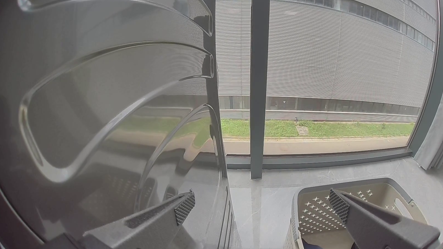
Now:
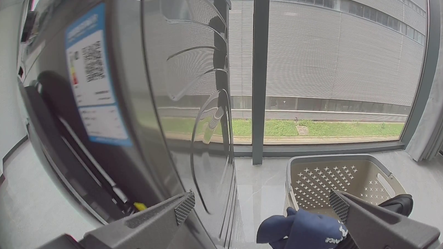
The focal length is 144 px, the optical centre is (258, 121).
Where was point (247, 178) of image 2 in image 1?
[245, 194]
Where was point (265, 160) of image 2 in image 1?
[265, 173]
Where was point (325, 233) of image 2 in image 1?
out of view
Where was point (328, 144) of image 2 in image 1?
[334, 154]
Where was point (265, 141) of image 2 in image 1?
[265, 152]
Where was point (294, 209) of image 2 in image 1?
out of view
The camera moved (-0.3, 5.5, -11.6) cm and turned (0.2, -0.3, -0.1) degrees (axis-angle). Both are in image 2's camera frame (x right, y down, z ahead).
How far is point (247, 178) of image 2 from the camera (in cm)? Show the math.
Match in image 1: (245, 194)
Lens distortion: too large to triangulate
Estimated depth ≈ 83.0 cm
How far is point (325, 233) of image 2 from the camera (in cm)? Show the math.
Match in image 1: out of view, so can't triangulate
Estimated depth ≈ 23.5 cm
